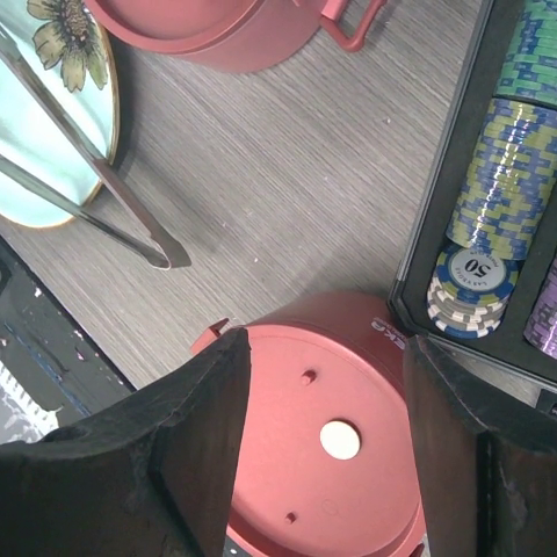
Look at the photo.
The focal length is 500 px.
After spinning the image half a turn, is the red lid at pixel <165, 26> on the left-hand side?
Answer:
no
A crop window starts centred on the image; to move it farther from the red lid at pixel <165, 26>, should it slide left or right?
Answer:
right
